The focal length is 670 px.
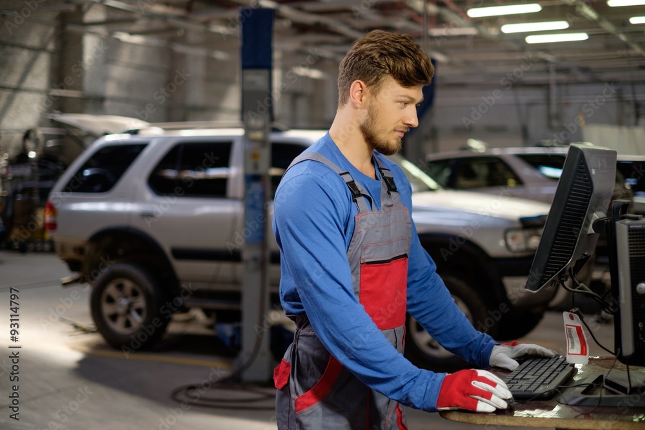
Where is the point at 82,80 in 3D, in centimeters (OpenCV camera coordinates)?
(-193, -108, 537)

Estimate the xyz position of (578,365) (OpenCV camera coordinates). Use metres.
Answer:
(0.78, 0.46, 2.03)

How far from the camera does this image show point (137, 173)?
234 inches

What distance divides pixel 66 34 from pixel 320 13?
8845 millimetres

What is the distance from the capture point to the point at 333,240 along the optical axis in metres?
1.71

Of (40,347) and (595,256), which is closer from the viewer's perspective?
(40,347)

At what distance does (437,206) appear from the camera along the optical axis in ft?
17.5

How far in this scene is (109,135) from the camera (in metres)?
6.17

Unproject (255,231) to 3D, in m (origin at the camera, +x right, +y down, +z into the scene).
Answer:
(-0.50, 0.12, 5.00)

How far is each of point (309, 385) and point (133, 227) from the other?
4251 mm

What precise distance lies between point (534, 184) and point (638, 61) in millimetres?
3649

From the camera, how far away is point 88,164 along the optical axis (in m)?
6.01

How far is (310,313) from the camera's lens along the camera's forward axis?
170 centimetres

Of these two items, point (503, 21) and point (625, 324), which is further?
point (503, 21)

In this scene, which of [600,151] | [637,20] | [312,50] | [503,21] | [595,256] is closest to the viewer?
[600,151]

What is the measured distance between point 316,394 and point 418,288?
0.48m

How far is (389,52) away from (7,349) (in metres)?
2.89

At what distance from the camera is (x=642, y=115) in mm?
5027

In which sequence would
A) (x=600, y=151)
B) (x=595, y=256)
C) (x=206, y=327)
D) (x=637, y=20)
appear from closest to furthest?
(x=600, y=151), (x=637, y=20), (x=595, y=256), (x=206, y=327)

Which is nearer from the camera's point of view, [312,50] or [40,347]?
[40,347]

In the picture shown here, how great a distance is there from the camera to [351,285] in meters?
1.71

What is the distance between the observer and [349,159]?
6.45 ft

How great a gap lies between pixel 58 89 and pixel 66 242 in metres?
1.78
